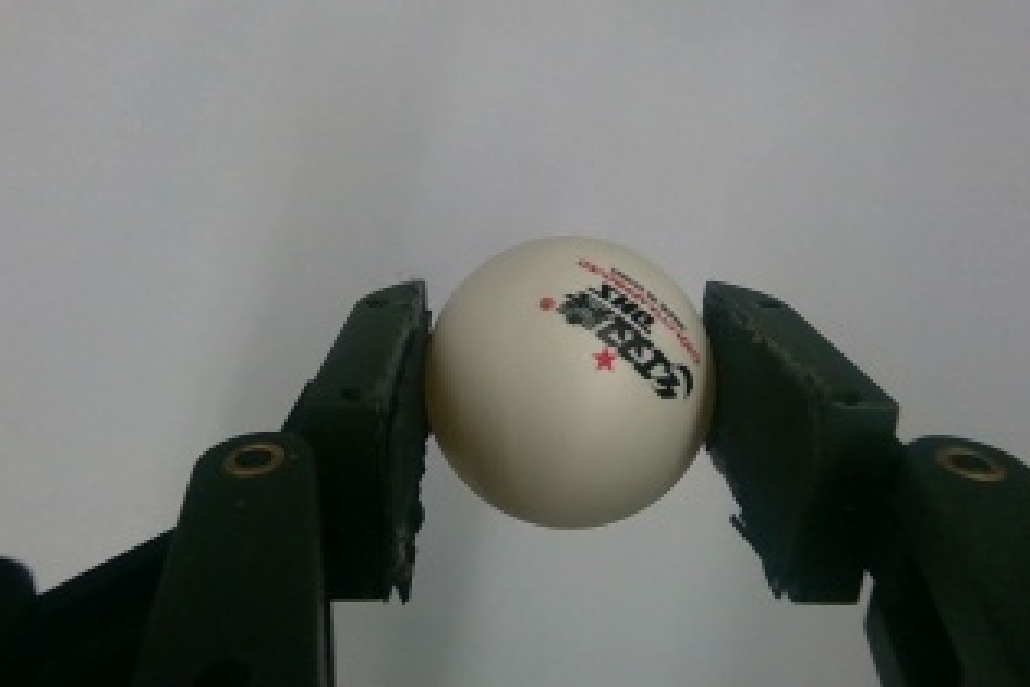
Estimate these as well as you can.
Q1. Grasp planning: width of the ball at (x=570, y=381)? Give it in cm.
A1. Around 3.2 centimetres across.

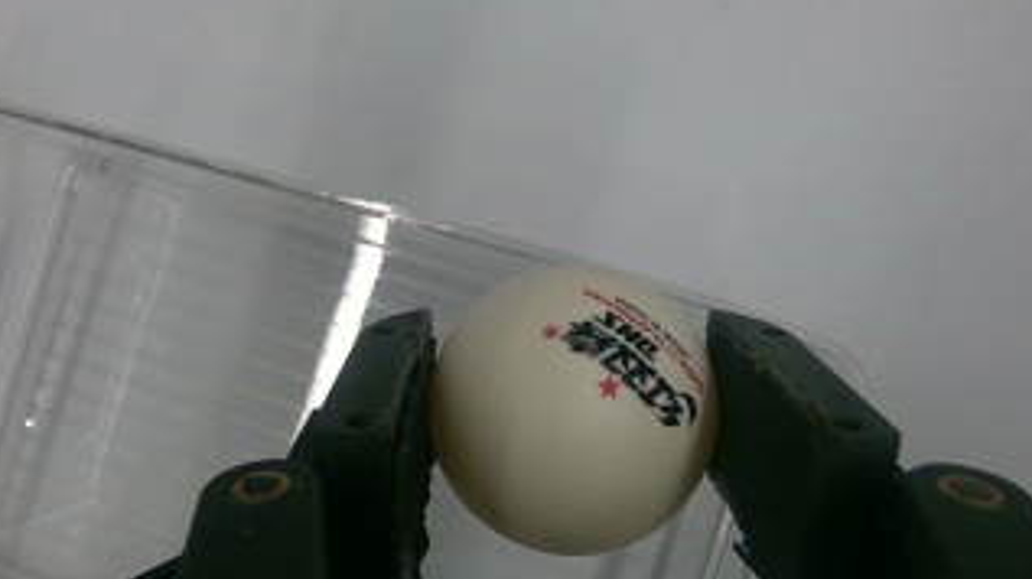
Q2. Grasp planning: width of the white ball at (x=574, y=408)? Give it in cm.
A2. Around 3.3 centimetres across.

